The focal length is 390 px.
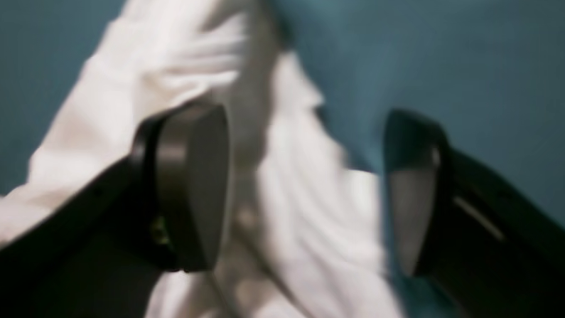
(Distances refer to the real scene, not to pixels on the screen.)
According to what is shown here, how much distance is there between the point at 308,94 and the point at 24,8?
21.8cm

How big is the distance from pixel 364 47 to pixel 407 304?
0.072m

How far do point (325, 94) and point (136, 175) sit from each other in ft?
0.199

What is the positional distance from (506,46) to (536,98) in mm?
14

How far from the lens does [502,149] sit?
9.3cm

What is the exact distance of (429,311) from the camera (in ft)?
0.318

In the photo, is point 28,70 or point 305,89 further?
point 28,70

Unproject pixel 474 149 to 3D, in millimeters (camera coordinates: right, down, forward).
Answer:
(49, -2, 97)

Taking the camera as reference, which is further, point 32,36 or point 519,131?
point 32,36

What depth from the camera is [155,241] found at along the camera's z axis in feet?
0.283

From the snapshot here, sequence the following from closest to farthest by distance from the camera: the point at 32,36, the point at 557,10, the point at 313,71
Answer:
the point at 557,10, the point at 313,71, the point at 32,36

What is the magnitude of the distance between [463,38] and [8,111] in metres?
0.289

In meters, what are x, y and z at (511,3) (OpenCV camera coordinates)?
(0.054, -0.037, 0.089)

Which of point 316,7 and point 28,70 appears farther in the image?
point 28,70

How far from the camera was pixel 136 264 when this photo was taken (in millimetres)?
80

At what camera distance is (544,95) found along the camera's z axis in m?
0.087

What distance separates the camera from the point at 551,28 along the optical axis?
0.085 m

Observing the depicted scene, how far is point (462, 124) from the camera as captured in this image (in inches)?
3.85

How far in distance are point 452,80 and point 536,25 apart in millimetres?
22

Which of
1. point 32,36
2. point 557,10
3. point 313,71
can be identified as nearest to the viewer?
point 557,10

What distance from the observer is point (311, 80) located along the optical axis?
0.117 m

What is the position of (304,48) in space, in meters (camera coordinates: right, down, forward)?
(0.007, -0.034, 0.120)

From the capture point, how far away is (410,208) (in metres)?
0.088
